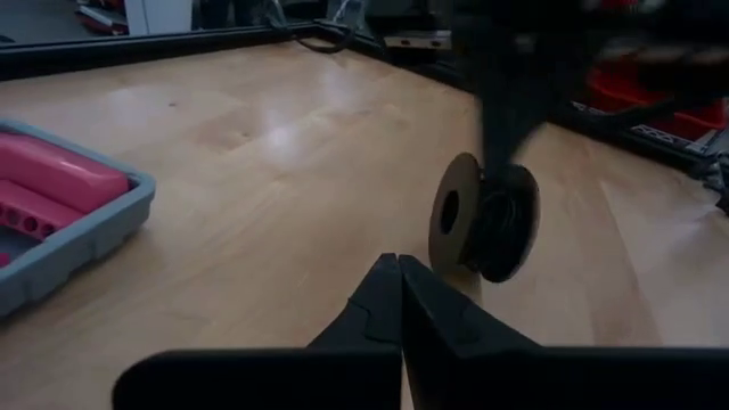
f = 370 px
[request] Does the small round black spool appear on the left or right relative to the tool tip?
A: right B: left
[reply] A
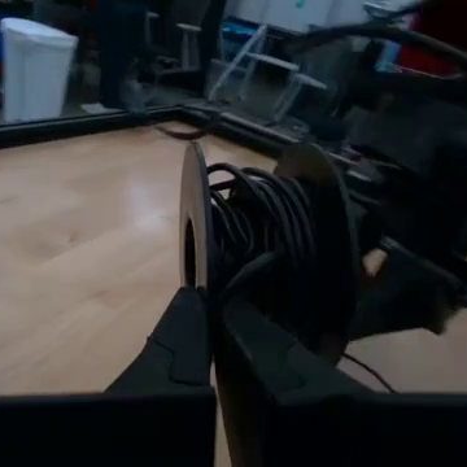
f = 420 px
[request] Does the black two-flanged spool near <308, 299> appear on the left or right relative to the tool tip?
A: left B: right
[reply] B
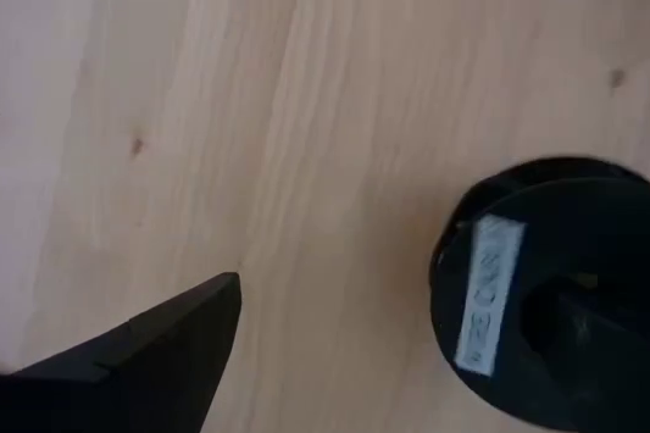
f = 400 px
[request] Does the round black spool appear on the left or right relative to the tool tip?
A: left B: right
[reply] B
